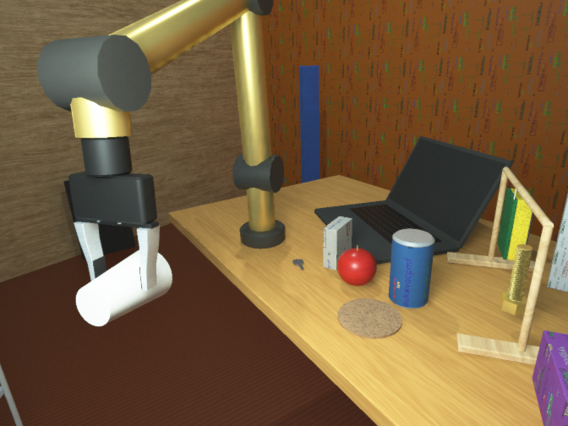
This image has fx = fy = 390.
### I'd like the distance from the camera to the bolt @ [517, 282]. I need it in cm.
55.6

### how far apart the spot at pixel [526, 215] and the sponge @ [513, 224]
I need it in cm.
2.4

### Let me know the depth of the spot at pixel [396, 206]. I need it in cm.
107.6

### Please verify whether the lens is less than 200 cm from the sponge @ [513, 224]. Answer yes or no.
yes

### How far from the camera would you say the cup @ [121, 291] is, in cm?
47.9

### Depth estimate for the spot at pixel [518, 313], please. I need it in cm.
56.3

